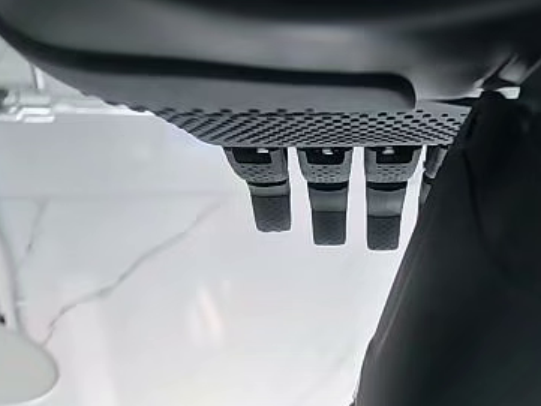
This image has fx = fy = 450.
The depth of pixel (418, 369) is 6.8 centimetres.
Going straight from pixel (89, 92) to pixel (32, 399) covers 41.1 centimetres.
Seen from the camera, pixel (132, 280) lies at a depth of 79.8 centimetres.
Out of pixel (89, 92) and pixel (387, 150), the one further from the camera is pixel (387, 150).
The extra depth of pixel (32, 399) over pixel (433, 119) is 31.8 centimetres.
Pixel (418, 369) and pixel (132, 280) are 77.7 centimetres apart.
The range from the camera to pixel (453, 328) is 6.3 centimetres.
